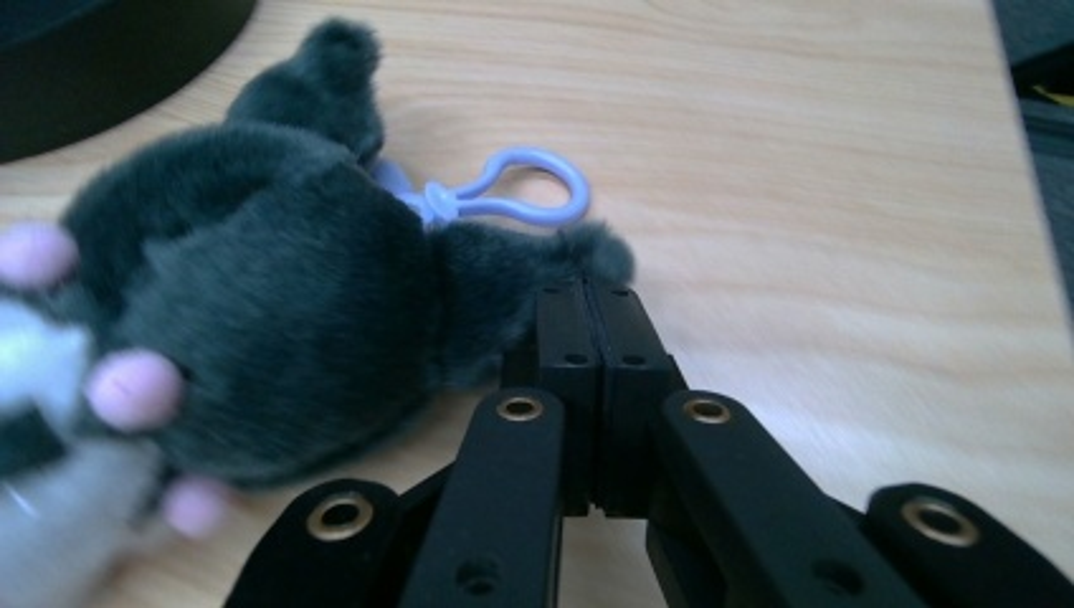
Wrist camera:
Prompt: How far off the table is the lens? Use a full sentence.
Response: The lens's height over the table is 111 millimeters.

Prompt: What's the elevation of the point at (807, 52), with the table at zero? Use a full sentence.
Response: Relative to the table, the height of the point at (807, 52) is 0 millimeters.

